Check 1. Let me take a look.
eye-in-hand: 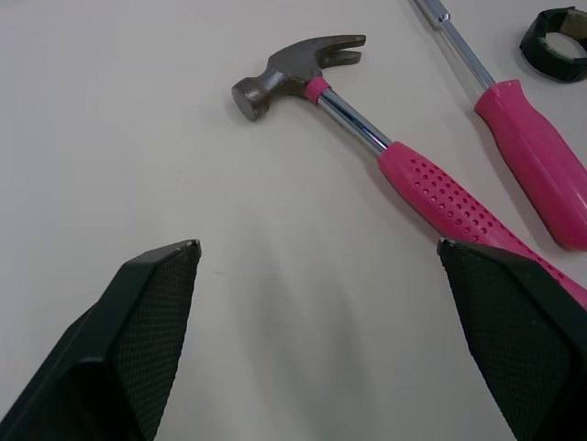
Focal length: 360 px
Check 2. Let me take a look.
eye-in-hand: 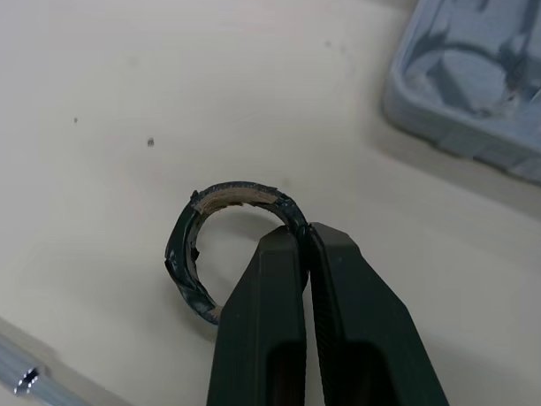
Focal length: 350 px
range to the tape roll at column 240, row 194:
10 centimeters
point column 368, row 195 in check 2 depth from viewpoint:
12 centimeters
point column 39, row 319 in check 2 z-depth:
11 centimeters
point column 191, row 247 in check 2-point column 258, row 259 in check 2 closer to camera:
point column 258, row 259 in check 2
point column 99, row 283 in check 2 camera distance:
11 centimeters
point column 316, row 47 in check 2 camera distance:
15 centimeters
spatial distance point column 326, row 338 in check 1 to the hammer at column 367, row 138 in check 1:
9 centimeters
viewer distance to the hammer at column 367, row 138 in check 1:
17 centimeters
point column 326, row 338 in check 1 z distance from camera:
14 centimeters
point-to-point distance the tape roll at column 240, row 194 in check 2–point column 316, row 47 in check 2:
8 centimeters
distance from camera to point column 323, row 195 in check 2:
12 centimeters
